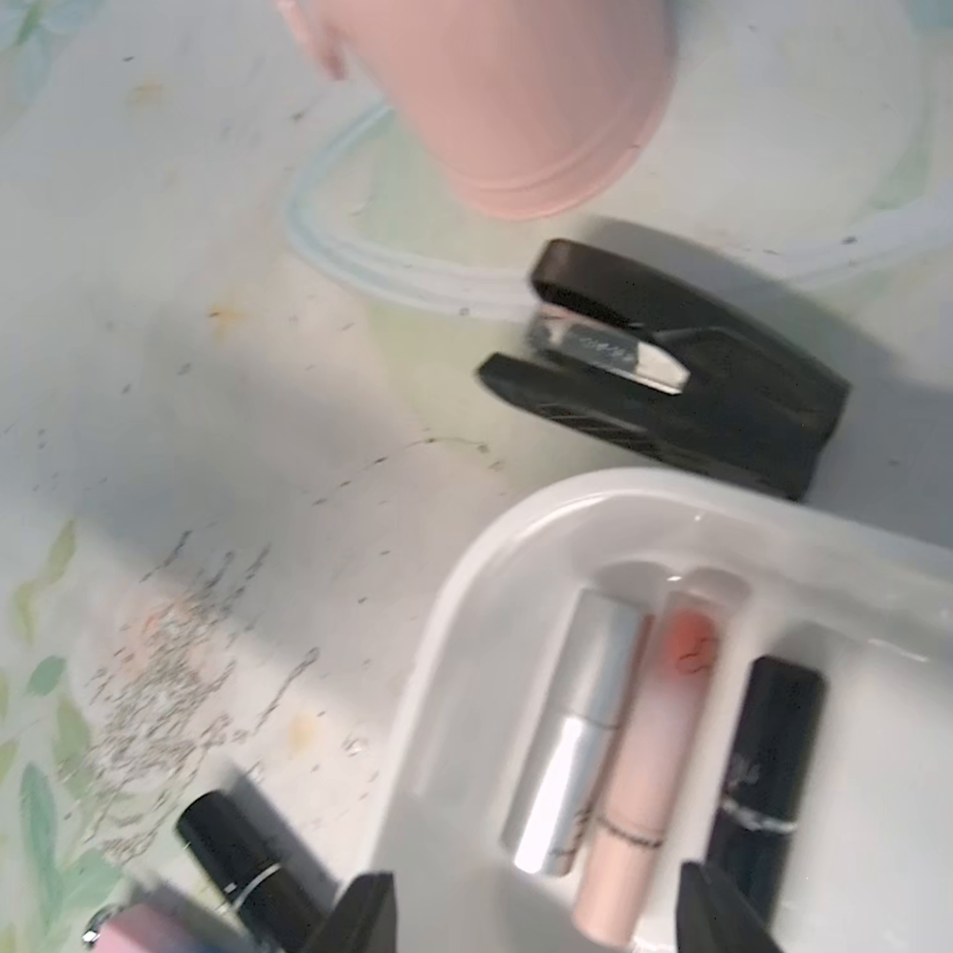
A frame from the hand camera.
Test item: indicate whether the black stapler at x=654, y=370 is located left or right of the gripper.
right
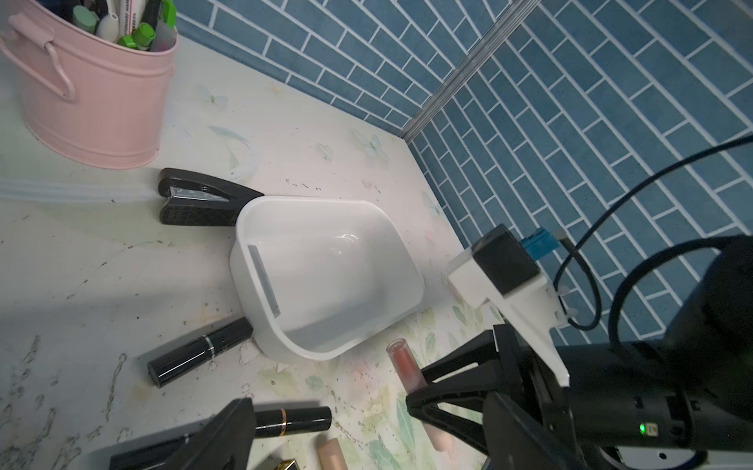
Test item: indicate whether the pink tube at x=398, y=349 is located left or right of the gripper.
right
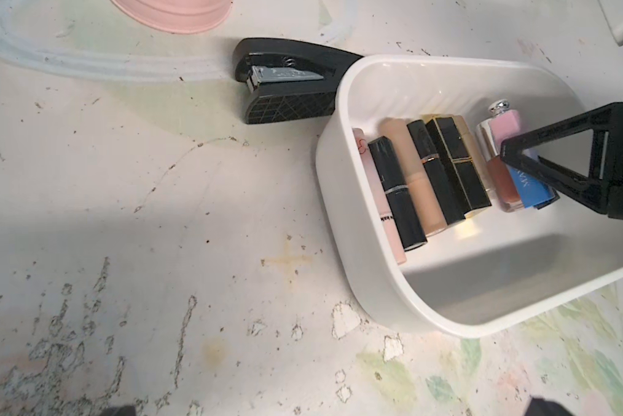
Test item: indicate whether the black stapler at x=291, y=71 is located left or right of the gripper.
left
